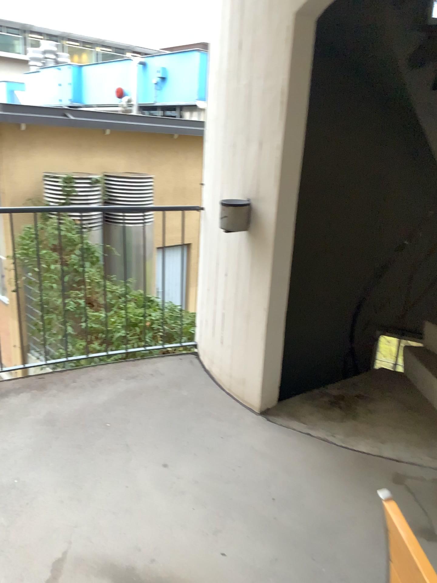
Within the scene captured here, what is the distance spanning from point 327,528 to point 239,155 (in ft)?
5.84

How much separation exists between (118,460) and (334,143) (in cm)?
353

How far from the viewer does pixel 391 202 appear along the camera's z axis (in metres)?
4.69

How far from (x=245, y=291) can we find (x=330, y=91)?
2.64 metres

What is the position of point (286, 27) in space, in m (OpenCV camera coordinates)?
(0.31, -1.14, 2.14)

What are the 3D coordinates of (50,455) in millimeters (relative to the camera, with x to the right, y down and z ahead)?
(-773, 786, 2232)

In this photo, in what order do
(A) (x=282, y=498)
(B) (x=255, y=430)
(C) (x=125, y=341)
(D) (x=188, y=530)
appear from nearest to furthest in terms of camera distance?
(D) (x=188, y=530)
(A) (x=282, y=498)
(B) (x=255, y=430)
(C) (x=125, y=341)

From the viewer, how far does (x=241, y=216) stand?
2.50 m

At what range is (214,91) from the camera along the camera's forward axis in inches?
109

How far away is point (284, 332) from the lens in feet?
15.7

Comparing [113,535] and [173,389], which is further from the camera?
[173,389]

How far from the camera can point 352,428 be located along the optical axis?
8.63ft

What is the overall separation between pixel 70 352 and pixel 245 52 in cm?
203

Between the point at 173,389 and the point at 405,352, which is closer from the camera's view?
the point at 173,389

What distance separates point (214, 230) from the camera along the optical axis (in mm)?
2898

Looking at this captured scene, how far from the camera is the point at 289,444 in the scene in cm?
246

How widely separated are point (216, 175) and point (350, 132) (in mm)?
2282

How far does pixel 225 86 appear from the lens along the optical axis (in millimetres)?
2586

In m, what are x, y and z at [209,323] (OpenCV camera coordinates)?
(-0.05, 0.24, 3.03)

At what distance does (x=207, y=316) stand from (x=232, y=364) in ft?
1.27

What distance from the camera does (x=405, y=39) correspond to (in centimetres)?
342

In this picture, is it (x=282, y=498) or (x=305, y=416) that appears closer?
(x=282, y=498)

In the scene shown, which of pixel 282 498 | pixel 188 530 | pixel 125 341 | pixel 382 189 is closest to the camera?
pixel 188 530
